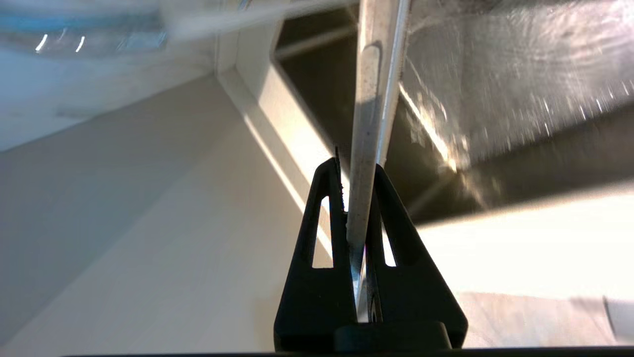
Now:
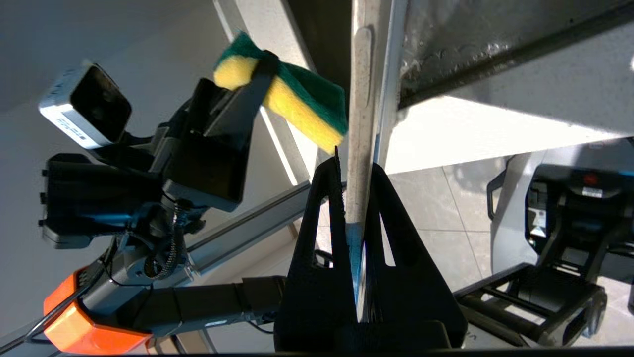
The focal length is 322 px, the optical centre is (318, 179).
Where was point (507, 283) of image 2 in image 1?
out of view
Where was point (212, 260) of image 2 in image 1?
out of view
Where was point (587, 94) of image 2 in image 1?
out of view
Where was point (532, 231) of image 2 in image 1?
out of view
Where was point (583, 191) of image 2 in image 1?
out of view
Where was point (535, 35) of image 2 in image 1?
[605, 106]
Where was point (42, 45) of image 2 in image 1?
[100, 206]
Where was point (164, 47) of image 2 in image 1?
[203, 176]
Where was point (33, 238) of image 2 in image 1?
out of view
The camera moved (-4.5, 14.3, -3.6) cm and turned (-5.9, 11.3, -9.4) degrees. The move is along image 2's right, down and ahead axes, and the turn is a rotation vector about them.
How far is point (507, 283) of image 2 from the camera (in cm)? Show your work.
Match in image 1: out of view, so can't triangulate
Depth by eye ~ 78.8 cm
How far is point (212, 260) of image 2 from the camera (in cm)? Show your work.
Match in image 1: out of view, so can't triangulate
Depth by eye ~ 70.2 cm
